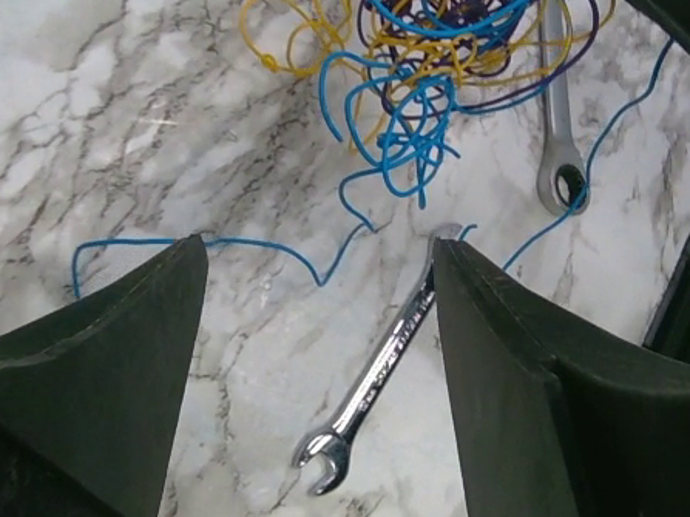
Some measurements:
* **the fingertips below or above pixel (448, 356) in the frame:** above
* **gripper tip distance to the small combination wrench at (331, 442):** 15.3 cm
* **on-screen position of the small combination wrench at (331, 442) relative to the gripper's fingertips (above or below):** below
